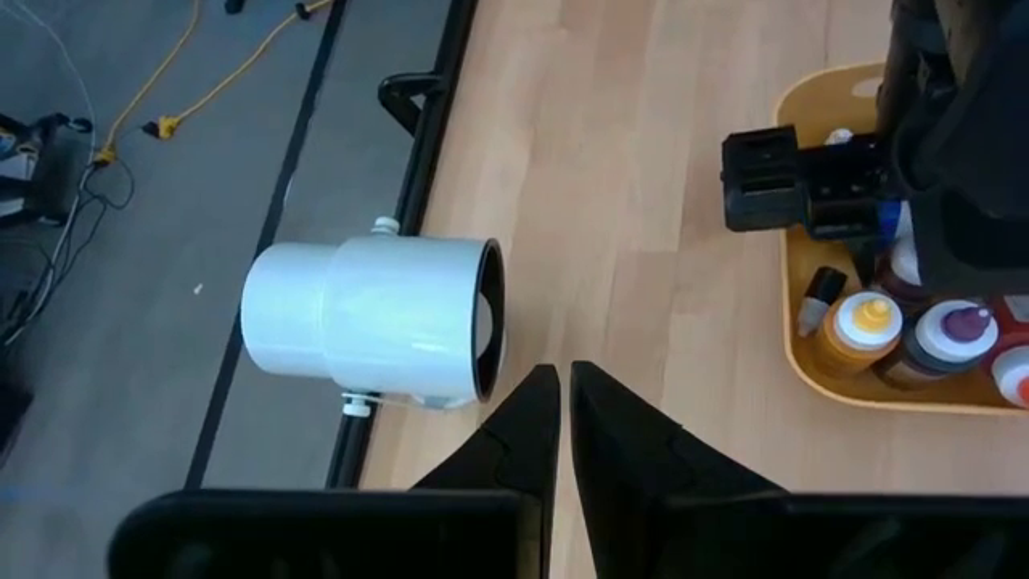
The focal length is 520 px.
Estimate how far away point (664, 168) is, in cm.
42.6
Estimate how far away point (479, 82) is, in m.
0.527
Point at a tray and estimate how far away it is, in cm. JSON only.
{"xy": [827, 103], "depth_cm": 34.1}
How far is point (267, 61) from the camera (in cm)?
210.1
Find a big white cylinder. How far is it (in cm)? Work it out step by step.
Position in the image: (373, 314)
Edges: (369, 389), (376, 235)
Apparent span = √((376 − 369)² + (389 − 235)²) = 154 px
True span ≈ 9.7 cm
Depth = focal length × true span / apparent span = 520 × 9.7 / 154 = 32.8 cm
